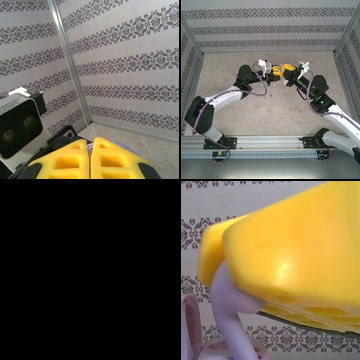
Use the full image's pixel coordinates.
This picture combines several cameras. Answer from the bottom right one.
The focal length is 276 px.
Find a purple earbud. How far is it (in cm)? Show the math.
Position in the image: (232, 322)
Edges: (218, 327), (262, 305)
Apparent size = sqrt((262 - 218)^2 + (327 - 305)^2) = 49 px
Actual size ≈ 1.3 cm
Distance = focal length * actual size / apparent size = 276 * 1.3 / 49 = 7.3 cm
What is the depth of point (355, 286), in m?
0.060
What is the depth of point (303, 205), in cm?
6.1
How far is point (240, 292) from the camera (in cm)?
6.6
